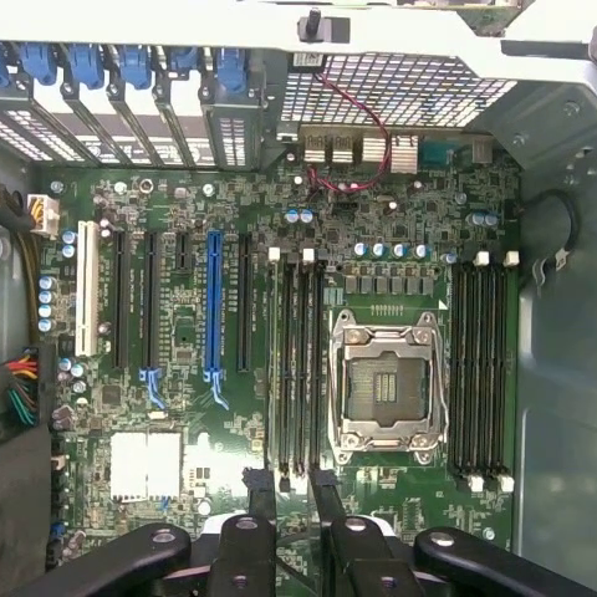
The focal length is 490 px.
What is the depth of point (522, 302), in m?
0.337
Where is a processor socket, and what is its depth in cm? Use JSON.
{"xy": [384, 367], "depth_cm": 33.2}
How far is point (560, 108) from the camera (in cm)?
22.7
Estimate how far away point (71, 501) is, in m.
0.327
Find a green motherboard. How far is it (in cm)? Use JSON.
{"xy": [161, 423], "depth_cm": 32.9}
